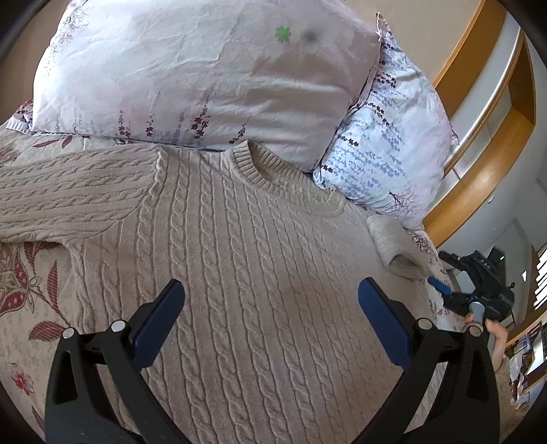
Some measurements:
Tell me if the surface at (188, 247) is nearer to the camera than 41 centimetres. yep
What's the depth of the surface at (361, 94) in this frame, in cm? roughly 31.3 centimetres
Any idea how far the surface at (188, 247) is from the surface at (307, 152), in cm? roughly 24.3 centimetres
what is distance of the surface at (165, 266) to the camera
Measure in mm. roughly 152 millimetres
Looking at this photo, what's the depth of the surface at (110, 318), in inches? roughly 3.9 inches
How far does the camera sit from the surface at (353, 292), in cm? roughly 23.5 centimetres
